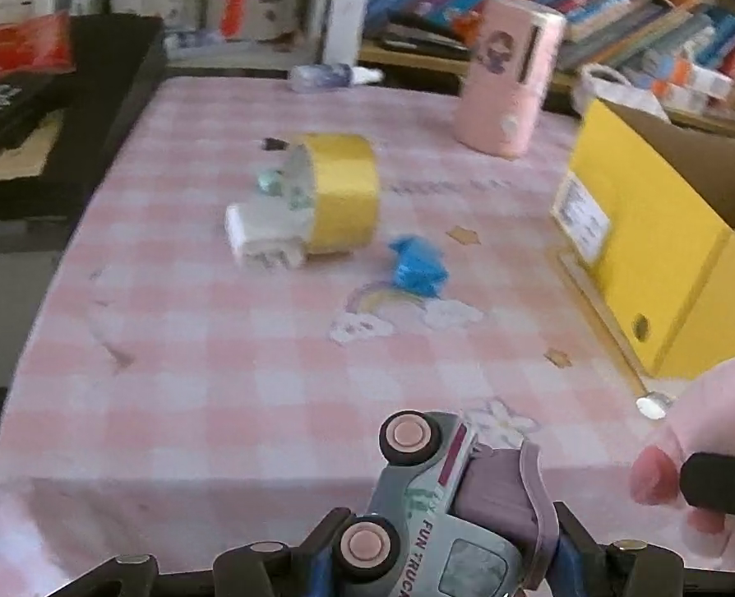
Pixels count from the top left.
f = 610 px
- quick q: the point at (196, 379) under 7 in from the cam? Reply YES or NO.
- NO.
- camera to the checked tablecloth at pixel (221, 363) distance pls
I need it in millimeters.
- 332 mm.
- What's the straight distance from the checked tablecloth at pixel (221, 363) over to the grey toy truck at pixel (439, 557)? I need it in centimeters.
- 24.0 cm.
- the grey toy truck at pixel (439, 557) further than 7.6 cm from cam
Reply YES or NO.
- YES.
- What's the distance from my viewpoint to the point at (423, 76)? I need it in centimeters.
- 80.1 cm.
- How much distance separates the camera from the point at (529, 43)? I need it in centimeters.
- 55.0 cm.
